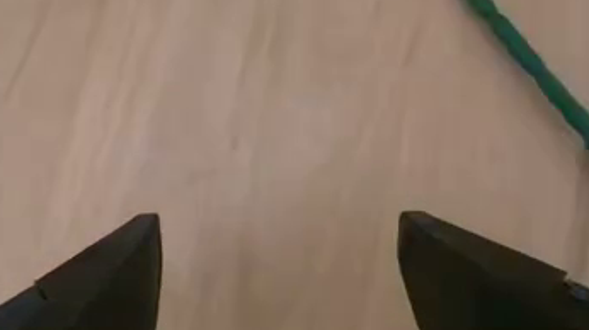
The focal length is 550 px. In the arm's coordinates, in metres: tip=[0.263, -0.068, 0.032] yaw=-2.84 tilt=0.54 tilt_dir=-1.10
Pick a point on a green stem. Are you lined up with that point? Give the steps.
Green stem: at (579, 128)
Where the gripper would land: (279, 245)
Error right in the image ≈ 0.077 m
Error up in the image ≈ 0.029 m
Image right, in the arm's axes = (cos(yaw), sin(yaw)) = (cos(-2.84), sin(-2.84)) = (-0.955, -0.297)
Image up, in the arm's axes = (-sin(yaw), cos(yaw)) = (0.297, -0.955)
Move = error right · image right + error up · image up = 0.077 · (-0.955, -0.297) + 0.029 · (0.297, -0.955) = (-0.065, -0.051) m
Goal = tip + move = (0.263, -0.068) + (-0.065, -0.051) = (0.198, -0.119) m
Length of the move = √((-0.065)² + (-0.051)²) = 0.083 m
Lined up (within 0.02 m)? 0.083 ≥ 0.02, so no
